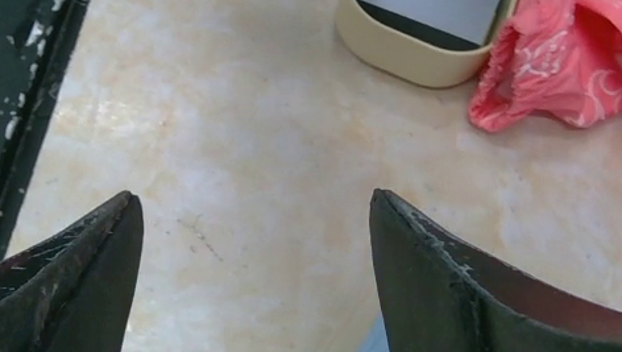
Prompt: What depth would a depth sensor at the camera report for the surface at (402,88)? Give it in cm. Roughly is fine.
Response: 36 cm

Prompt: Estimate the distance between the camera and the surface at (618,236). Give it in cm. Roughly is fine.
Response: 34 cm

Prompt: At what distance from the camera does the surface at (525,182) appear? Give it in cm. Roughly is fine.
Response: 35 cm

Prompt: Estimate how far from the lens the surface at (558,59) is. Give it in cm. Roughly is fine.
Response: 32 cm

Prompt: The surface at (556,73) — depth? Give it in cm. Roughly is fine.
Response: 32 cm

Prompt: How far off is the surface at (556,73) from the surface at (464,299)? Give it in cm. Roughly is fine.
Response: 27 cm

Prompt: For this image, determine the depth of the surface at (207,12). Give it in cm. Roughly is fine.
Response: 36 cm

